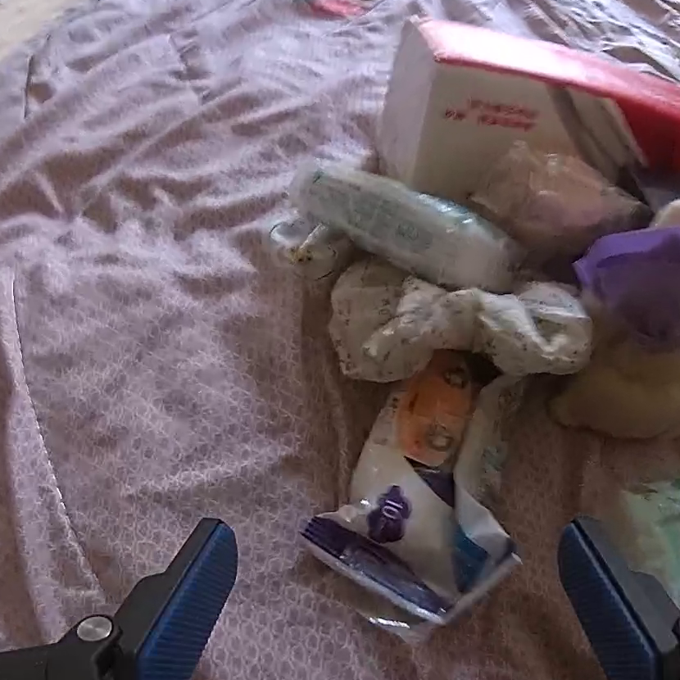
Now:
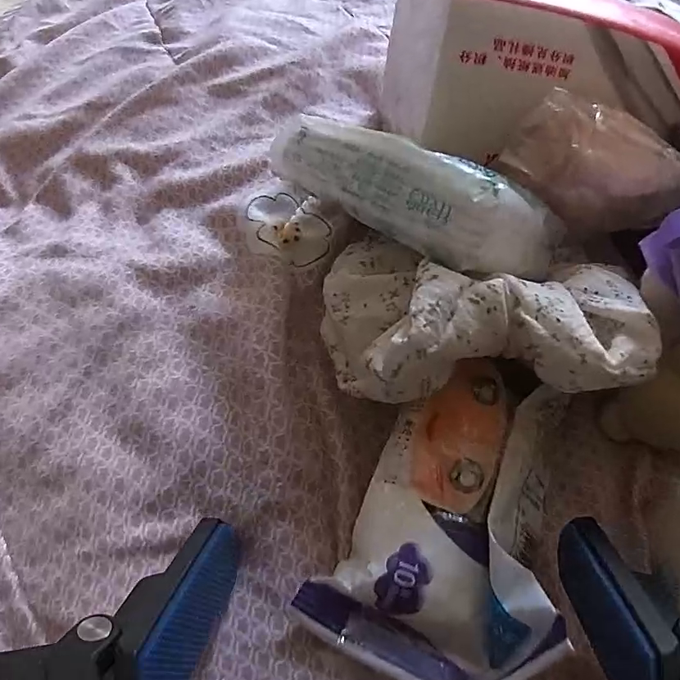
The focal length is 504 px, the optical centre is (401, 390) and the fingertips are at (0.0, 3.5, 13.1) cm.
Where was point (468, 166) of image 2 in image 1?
[445, 205]
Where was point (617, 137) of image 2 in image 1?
[567, 180]
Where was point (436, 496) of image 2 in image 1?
[415, 454]
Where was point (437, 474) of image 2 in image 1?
[417, 437]
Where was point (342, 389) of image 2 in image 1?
[344, 374]
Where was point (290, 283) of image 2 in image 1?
[305, 292]
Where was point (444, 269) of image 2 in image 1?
[424, 283]
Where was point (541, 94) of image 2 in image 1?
[506, 146]
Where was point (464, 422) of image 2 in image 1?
[438, 399]
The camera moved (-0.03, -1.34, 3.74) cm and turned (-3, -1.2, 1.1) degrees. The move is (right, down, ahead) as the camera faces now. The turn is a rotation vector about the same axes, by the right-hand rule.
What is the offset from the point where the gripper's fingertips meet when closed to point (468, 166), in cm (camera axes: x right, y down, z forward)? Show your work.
Match in image 1: (445, 205)
Lens distortion: too large to triangulate
Estimated depth ≈ 11.4 cm
Right of the camera ≈ 1.6 cm
Down from the camera ≈ -5.5 cm
Offset = (right, down, depth) - fingertips = (1.6, -5.5, 11.4) - (0.0, 3.5, 13.1) = (1.6, -9.0, -1.7) cm
Between the fingers? no
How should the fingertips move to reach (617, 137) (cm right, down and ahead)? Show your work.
Match in image 1: (567, 180)
Lens distortion: too large to triangulate
Estimated depth ≈ 12.7 cm
Right of the camera ≈ 6.5 cm
Down from the camera ≈ -7.6 cm
Offset = (right, down, depth) - fingertips = (6.5, -7.6, 12.7) - (0.0, 3.5, 13.1) = (6.5, -11.1, -0.4) cm
Between the fingers? no
